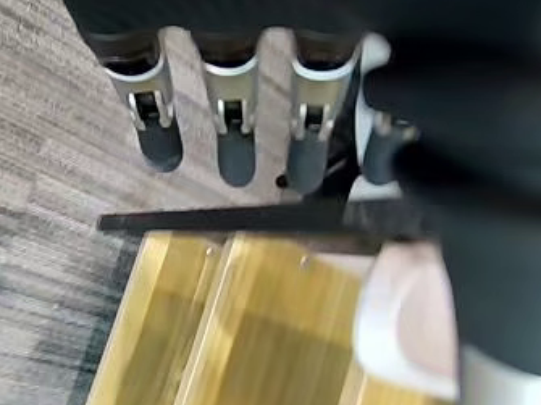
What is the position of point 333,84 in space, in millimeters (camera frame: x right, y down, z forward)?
(17, -31, 139)

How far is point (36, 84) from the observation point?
2.086 ft

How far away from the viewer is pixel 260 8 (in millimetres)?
81

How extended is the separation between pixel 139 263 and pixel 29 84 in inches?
9.54

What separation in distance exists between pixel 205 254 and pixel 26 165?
0.755ft

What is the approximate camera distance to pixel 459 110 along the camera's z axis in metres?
0.054

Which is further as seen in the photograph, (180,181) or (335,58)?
(180,181)

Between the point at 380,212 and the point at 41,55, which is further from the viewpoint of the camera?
the point at 41,55

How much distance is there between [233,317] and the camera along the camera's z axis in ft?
1.480

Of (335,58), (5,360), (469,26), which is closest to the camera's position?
(469,26)

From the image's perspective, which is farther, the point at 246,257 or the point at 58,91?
the point at 58,91

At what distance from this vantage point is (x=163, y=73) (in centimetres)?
15.2

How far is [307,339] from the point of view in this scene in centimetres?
49.8

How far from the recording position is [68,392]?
0.640 m

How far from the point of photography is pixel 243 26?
0.087 m

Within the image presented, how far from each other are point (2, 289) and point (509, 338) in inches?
25.47

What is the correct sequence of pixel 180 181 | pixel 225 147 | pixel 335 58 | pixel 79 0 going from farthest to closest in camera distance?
pixel 180 181
pixel 225 147
pixel 335 58
pixel 79 0

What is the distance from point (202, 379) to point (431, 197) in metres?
0.412

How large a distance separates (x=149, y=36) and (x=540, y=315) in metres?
0.094

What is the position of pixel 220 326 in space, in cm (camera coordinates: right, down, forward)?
(-4.4, 11.2, 44.6)

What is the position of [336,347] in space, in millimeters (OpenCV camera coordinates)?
(70, 155, 517)

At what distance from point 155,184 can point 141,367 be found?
251 mm

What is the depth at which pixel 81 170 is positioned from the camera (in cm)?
66.0
